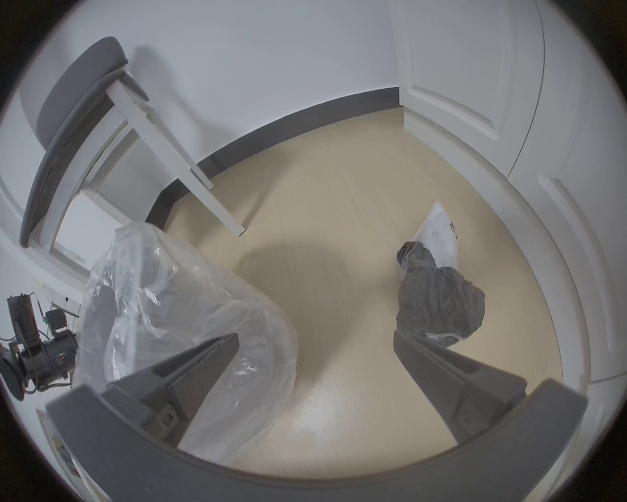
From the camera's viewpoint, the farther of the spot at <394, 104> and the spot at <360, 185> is the spot at <394, 104>.
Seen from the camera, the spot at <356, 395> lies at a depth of 20 cm.
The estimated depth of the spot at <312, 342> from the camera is 25 cm.
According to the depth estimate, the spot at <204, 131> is 50 cm from the camera.
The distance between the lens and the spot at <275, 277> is 33 cm.
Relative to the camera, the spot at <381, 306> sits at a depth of 25 cm.
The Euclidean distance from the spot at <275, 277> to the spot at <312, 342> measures 14 cm.
